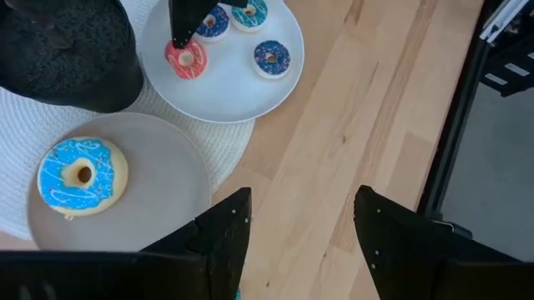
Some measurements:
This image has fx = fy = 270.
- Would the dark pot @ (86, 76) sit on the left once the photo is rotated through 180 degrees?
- No.
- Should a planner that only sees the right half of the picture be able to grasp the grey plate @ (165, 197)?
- No.
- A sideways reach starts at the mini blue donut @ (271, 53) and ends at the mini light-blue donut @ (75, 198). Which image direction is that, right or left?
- Left.
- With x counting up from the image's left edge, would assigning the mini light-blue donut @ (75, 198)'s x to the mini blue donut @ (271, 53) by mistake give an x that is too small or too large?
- Too small.
